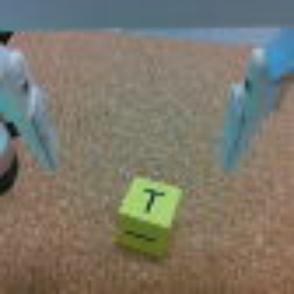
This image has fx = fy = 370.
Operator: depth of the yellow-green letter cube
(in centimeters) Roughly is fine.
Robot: Estimated at 23 centimetres.
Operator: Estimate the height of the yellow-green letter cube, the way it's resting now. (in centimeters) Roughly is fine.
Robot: I'd say 4 centimetres.
